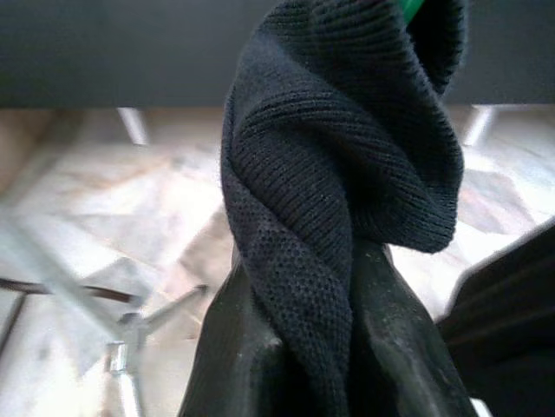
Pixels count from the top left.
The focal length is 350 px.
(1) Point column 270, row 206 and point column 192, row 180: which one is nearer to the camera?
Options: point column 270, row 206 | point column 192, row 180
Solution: point column 270, row 206
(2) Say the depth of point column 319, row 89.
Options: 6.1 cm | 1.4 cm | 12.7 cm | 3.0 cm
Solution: 6.1 cm
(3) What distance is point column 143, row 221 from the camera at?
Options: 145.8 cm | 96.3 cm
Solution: 96.3 cm
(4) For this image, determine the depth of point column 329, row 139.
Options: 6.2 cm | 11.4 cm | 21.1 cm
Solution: 6.2 cm
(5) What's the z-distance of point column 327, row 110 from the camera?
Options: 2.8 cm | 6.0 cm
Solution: 6.0 cm
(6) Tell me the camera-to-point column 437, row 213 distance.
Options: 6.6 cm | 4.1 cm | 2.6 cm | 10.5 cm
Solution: 6.6 cm
